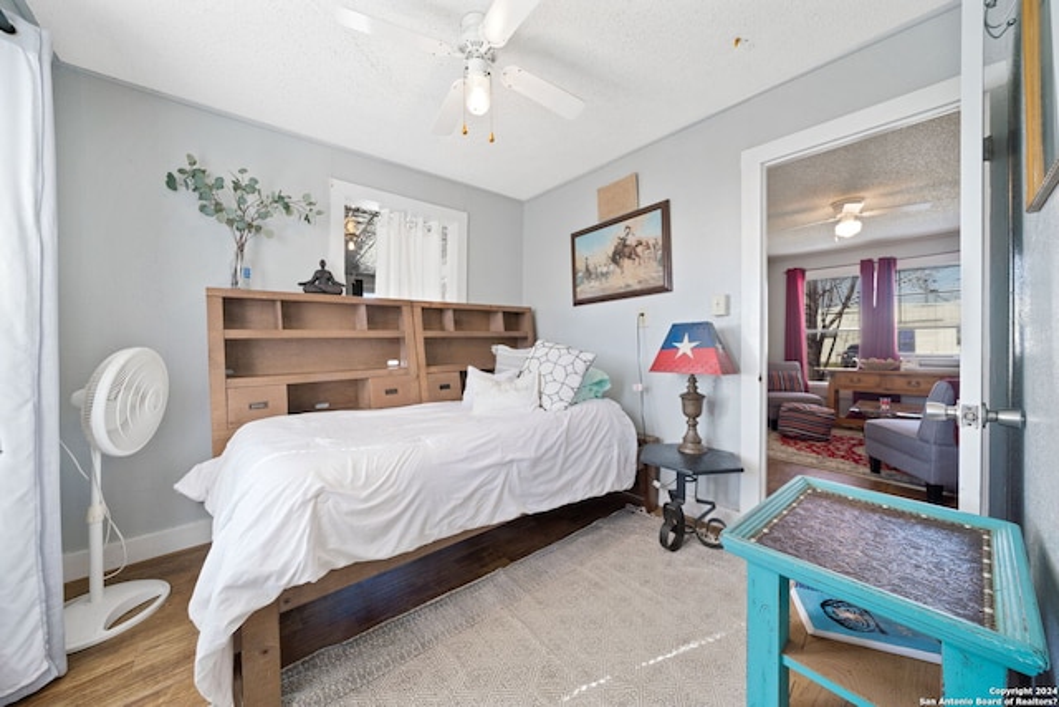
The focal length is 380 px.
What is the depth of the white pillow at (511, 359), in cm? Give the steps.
Endpoints: (491, 349), (532, 349)
Actual size ≈ 32.3 cm
Apparent size = 532 - 491 = 41 px
Depth = focal length × actual size / apparent size = 380 × 32.3 / 41 = 299.4 cm
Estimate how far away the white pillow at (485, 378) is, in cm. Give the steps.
Endpoints: (465, 371), (518, 371)
Actual size ≈ 34.8 cm
Apparent size = 518 - 465 = 53 px
Depth = focal length × actual size / apparent size = 380 × 34.8 / 53 = 249.5 cm
